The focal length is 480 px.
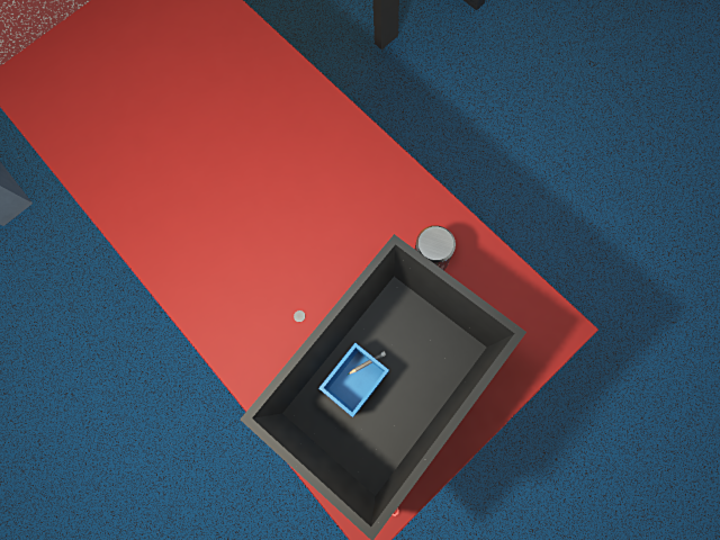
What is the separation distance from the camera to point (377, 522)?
67.9cm

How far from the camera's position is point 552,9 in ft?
7.074

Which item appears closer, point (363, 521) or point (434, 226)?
point (363, 521)

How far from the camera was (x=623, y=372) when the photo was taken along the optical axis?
1738 millimetres

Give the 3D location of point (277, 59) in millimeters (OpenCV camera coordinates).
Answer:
(-200, -511, 1151)

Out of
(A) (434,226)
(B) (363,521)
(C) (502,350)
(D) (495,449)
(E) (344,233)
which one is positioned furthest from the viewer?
(D) (495,449)

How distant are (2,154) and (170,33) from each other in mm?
1468

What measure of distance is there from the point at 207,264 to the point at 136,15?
0.705 metres

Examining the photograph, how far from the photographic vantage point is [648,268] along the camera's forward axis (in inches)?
72.06

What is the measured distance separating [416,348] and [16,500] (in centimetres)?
173.3

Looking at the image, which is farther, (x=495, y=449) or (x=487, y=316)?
(x=495, y=449)

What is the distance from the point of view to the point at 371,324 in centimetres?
97.0

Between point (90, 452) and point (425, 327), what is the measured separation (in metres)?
1.509

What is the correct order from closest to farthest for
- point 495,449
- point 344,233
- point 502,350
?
point 502,350, point 344,233, point 495,449

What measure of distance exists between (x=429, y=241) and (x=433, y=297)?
0.107m

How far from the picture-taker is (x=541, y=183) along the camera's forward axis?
1.944 meters

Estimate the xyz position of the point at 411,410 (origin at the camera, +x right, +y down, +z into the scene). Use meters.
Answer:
(0.099, 0.272, 0.923)

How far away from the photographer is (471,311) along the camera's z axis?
2.620 ft

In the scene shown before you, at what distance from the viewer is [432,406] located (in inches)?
36.30

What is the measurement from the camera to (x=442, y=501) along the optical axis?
1.664 metres

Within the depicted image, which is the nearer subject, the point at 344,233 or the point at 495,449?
the point at 344,233

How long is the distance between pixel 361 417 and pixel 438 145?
140.0 centimetres

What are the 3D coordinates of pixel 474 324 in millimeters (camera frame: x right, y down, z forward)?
(207, 99, 864)
